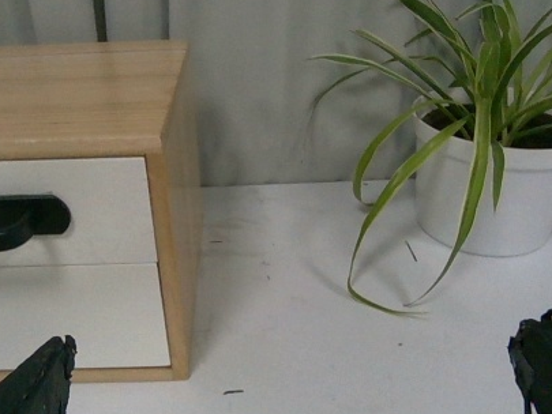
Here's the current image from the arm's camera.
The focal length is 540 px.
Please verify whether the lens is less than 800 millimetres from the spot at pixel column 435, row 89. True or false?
True.
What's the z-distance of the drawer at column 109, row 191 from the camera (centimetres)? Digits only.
33.4
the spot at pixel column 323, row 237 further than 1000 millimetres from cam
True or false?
False.
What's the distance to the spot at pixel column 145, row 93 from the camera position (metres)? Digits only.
0.394
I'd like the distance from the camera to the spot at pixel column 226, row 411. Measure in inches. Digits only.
16.0
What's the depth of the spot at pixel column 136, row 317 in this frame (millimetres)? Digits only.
389
